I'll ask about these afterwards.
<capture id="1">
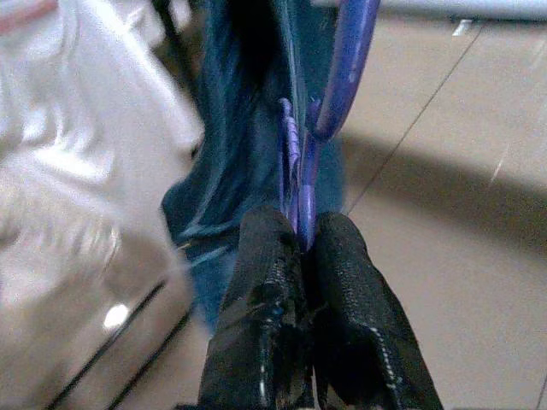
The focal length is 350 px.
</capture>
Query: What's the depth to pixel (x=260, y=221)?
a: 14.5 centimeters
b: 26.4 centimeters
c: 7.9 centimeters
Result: c
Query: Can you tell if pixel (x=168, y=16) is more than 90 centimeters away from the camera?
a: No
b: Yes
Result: a
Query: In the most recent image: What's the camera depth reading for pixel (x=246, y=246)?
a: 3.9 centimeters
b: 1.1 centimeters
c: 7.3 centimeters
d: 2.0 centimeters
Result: c
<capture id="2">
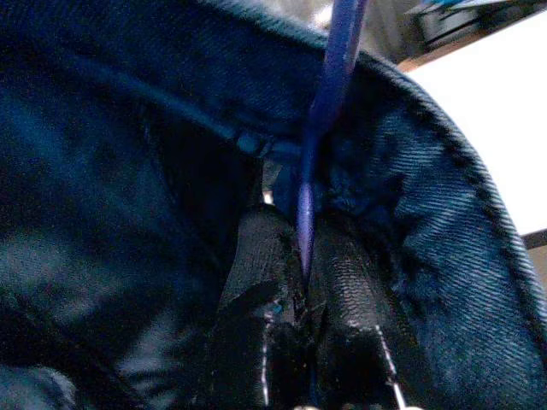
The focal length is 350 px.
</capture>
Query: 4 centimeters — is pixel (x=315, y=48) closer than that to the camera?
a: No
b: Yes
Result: a
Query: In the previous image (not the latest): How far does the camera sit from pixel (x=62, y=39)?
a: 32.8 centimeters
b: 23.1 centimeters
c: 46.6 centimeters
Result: c
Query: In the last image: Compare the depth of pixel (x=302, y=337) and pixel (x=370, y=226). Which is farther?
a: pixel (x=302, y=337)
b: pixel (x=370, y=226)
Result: b
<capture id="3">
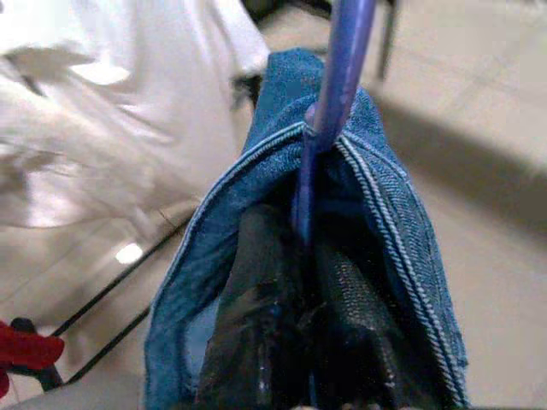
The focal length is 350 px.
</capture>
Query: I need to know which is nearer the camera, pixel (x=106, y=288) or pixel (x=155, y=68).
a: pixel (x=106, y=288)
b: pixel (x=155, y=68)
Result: b
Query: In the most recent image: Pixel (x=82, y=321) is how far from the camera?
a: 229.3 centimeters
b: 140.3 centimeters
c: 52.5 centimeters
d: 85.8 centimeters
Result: d
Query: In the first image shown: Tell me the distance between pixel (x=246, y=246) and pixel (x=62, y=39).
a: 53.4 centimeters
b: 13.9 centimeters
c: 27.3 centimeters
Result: a
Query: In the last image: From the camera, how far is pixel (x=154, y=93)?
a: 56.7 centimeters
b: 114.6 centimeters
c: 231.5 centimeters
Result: a
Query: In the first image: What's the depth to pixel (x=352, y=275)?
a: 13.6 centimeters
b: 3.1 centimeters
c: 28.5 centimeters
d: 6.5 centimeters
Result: d
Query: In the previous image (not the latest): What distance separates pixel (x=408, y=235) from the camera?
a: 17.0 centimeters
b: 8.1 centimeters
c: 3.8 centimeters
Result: b
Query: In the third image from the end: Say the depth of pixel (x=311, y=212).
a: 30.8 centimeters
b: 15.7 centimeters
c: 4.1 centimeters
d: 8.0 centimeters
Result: d
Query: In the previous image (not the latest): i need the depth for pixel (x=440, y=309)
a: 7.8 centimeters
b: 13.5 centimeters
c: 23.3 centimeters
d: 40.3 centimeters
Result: a
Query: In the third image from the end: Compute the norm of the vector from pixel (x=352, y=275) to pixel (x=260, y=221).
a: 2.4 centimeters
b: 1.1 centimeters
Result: a
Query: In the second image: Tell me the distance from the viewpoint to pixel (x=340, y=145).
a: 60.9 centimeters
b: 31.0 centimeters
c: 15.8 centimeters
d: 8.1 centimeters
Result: d
